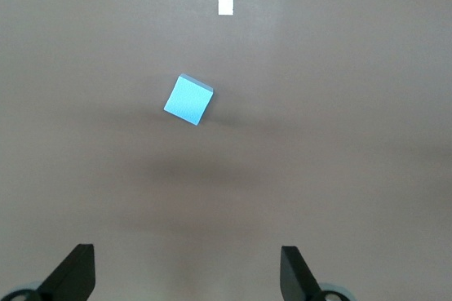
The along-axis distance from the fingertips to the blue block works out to 14 inches.
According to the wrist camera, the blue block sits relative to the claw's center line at 4 inches up.
